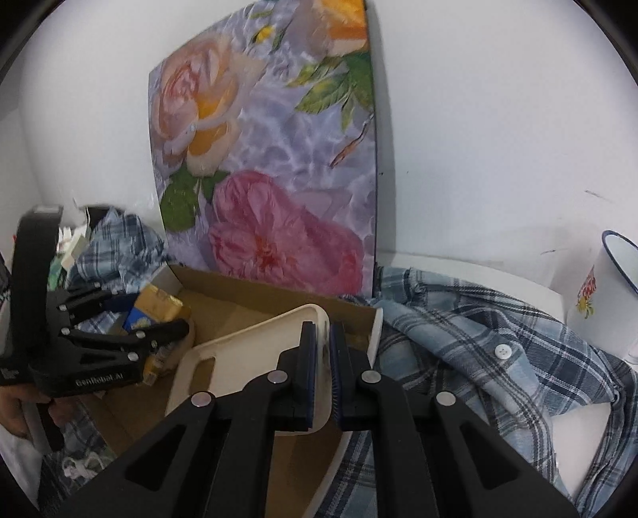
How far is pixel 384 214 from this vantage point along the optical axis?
0.254m

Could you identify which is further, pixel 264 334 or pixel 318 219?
pixel 318 219

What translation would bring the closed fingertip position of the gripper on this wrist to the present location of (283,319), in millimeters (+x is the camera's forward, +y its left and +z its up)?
(22, 23, 3)

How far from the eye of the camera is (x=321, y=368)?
120 mm

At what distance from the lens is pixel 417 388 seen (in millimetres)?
136

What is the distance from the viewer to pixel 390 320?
170 millimetres

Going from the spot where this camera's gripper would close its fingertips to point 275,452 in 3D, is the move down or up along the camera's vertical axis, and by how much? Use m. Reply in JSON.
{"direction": "down", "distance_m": 0.087}

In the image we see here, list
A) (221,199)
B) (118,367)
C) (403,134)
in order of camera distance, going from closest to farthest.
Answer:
(118,367)
(403,134)
(221,199)

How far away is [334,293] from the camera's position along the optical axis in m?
0.219

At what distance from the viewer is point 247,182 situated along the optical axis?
0.680 feet

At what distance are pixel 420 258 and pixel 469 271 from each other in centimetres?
6.0

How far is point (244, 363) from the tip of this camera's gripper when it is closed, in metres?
0.059

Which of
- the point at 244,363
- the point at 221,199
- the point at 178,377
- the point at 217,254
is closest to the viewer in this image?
the point at 244,363

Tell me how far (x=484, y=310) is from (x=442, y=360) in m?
0.061

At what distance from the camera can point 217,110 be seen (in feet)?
0.610

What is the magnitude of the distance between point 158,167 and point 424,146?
320 millimetres

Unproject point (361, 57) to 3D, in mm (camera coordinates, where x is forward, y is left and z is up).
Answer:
(122, -30, 144)

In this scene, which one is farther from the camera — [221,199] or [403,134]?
[221,199]

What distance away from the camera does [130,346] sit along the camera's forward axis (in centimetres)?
12.3

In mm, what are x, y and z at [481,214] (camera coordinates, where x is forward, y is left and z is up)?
(209, -169, 53)

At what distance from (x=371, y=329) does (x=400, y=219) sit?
135 millimetres

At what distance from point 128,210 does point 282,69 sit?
50.0 cm

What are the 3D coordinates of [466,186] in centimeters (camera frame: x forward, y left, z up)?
(19.9, -14.5, 7.8)

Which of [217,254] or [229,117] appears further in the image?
[217,254]

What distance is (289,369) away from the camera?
87 millimetres

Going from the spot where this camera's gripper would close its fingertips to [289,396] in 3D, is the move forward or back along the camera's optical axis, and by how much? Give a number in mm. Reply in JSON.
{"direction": "back", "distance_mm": 55}

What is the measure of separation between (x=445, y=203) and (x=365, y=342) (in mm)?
159
